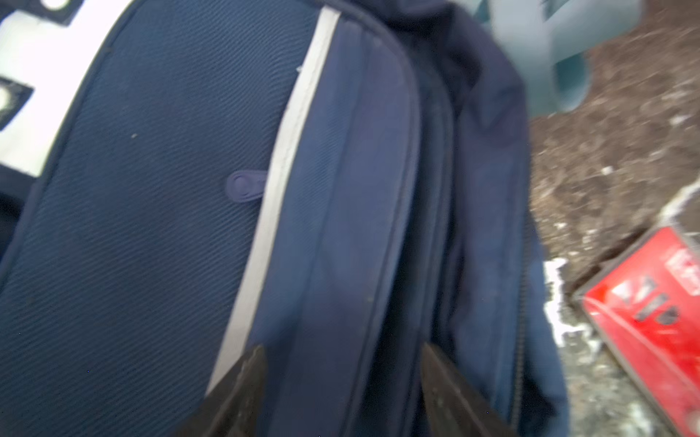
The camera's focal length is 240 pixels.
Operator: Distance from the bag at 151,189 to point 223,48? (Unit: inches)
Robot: approx 2.6 in
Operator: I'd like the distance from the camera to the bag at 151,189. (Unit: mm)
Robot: Around 104 mm.
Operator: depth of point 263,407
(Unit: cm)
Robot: About 8.9 cm from the camera.
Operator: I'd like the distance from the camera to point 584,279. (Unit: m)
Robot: Around 0.158 m.
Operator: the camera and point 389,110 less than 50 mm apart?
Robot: No
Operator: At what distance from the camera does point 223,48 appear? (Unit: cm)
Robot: Roughly 11.2 cm.
